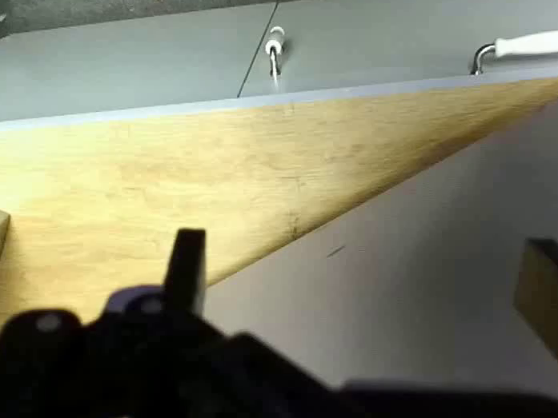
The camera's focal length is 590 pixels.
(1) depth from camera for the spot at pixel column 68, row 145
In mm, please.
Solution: Somewhere near 553 millimetres.
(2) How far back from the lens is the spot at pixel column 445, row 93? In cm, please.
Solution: Looks like 51.5 centimetres.
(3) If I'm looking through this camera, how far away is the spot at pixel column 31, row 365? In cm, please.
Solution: Estimated at 9.4 centimetres.
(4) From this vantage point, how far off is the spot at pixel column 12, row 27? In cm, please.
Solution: 142.2 centimetres.
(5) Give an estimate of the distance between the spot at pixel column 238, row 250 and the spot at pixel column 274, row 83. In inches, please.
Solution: ~6.9 inches
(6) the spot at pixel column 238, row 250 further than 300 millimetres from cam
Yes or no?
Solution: Yes.
